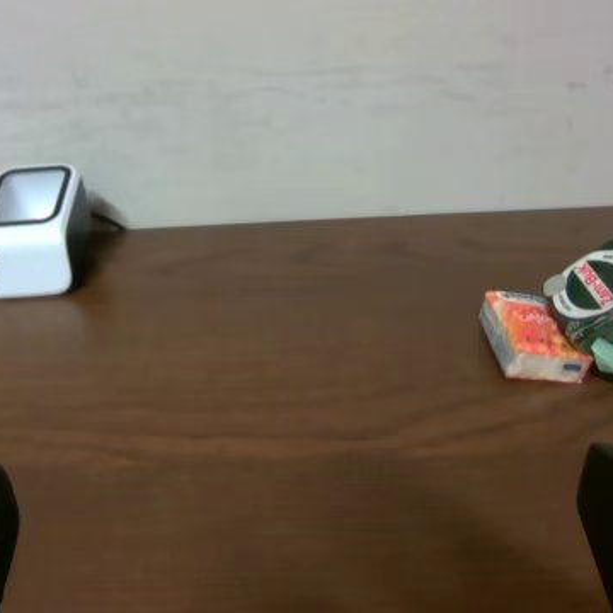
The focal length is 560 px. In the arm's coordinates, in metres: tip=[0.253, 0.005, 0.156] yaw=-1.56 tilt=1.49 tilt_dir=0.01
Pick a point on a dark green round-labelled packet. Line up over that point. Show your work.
Dark green round-labelled packet: pixel (612, 295)
Spot straight below the gripper: below the picture
Offset right in the picture ~ 0.200 m
Offset up in the picture ~ 0.238 m
Picture right, in the arm's axes = (cos(yaw), sin(yaw)) = (cos(-1.56), sin(-1.56)) = (0.011, -1.000)
Picture up, in the arm's axes = (-sin(yaw), cos(yaw)) = (1.000, 0.011)
Move = offset right * picture right + offset up * picture up = 0.200 * (0.011, -1.000) + 0.238 * (1.000, 0.011) = (0.240, -0.197) m
New position = tip + move = (0.253, 0.005) + (0.240, -0.197) = (0.493, -0.192) m
Length of the move = sqrt(0.240**2 + (-0.197)**2) = 0.310 m
Already lined up (within 0.02 m)? 0.310 >= 0.02, so no
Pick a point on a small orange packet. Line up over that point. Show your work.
Small orange packet: pixel (532, 334)
Spot straight below the gripper: below the picture
Offset right in the picture ~ 0.156 m
Offset up in the picture ~ 0.242 m
Picture right, in the arm's axes = (cos(yaw), sin(yaw)) = (cos(-1.56), sin(-1.56)) = (0.011, -1.000)
Picture up, in the arm's axes = (-sin(yaw), cos(yaw)) = (1.000, 0.011)
Move = offset right * picture right + offset up * picture up = 0.156 * (0.011, -1.000) + 0.242 * (1.000, 0.011) = (0.244, -0.153) m
New position = tip + move = (0.253, 0.005) + (0.244, -0.153) = (0.497, -0.148) m
Length of the move = sqrt(0.244**2 + (-0.153)**2) = 0.288 m
Already lined up (within 0.02 m)? 0.288 >= 0.02, so no
